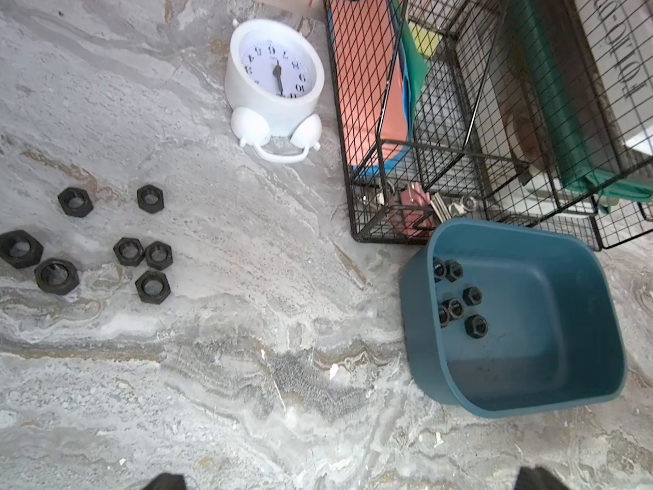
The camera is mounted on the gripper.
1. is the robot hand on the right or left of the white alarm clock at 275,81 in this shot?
Right.
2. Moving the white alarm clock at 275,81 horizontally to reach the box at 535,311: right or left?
Right.
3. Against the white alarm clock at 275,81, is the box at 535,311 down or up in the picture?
Down.
